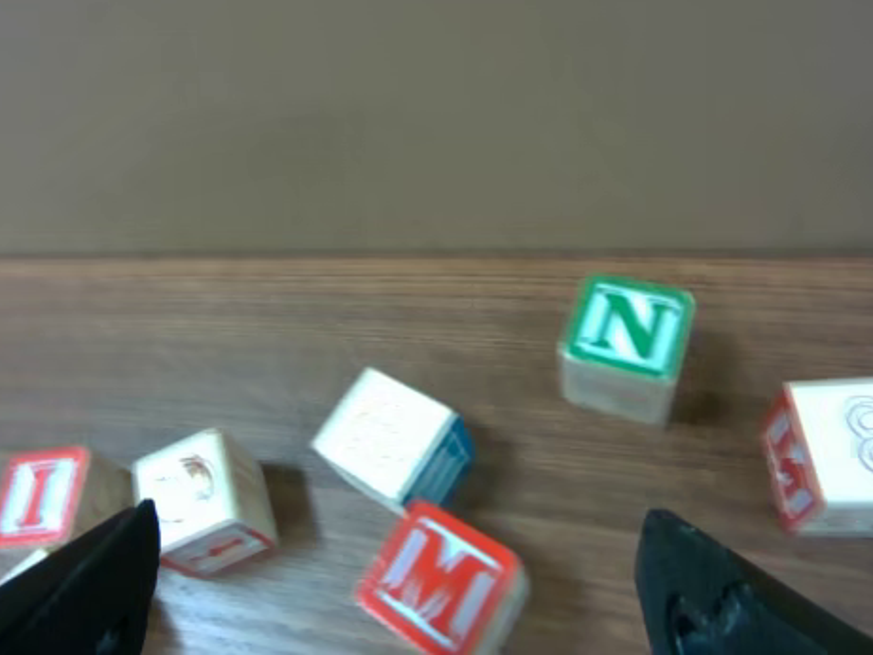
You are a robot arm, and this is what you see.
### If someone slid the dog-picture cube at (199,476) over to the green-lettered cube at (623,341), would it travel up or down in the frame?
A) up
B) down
A) up

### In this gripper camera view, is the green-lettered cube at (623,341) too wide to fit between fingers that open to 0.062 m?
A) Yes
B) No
B) No

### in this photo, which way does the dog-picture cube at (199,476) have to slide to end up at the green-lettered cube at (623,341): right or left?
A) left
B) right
B) right

